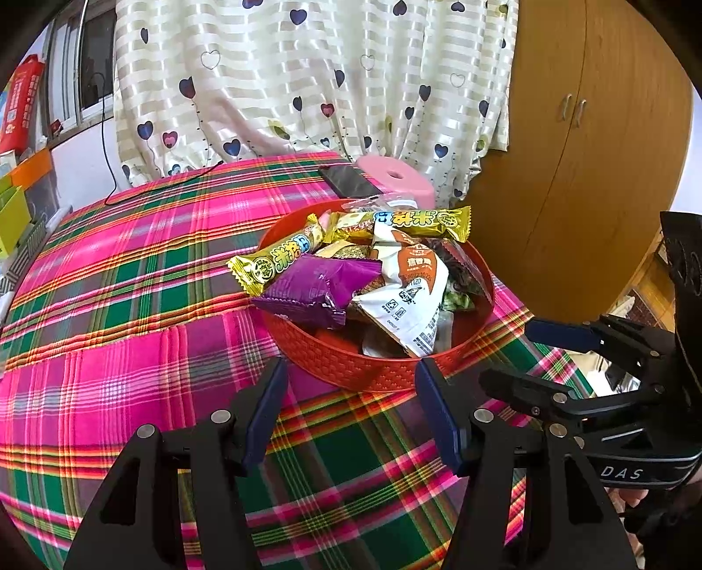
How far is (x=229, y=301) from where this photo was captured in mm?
247

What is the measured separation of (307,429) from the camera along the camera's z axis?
17.1 centimetres

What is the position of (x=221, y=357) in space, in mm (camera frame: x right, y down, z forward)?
(-106, 52, 203)

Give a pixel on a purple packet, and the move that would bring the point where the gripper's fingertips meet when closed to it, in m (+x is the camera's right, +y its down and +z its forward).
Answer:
[316, 285], offset (-0.018, -0.040, 0.022)

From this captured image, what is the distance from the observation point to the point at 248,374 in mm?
196

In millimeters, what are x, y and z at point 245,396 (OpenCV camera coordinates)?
(-37, 36, 86)

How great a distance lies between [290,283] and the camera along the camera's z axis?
15.9 centimetres

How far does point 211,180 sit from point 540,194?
3.159 feet

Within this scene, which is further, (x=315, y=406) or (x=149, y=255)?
(x=149, y=255)

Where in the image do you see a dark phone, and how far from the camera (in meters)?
(349,182), 0.464 meters

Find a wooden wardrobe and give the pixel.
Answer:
(592, 154)

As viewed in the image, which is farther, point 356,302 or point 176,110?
point 176,110

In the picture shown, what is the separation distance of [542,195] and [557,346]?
82.9 centimetres

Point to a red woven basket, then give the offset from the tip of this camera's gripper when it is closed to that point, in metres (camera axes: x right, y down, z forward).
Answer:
[316,347], offset (-0.020, -0.002, 0.035)

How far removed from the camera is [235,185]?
452 millimetres

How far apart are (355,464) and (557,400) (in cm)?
13.1

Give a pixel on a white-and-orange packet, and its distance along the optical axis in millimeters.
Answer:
[413,281], 163 millimeters

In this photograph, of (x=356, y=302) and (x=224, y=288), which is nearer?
(x=356, y=302)

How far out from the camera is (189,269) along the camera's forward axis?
274mm

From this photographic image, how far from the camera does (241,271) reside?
0.550ft

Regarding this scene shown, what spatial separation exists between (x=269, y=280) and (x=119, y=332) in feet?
0.61

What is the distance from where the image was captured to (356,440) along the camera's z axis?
16.8 cm
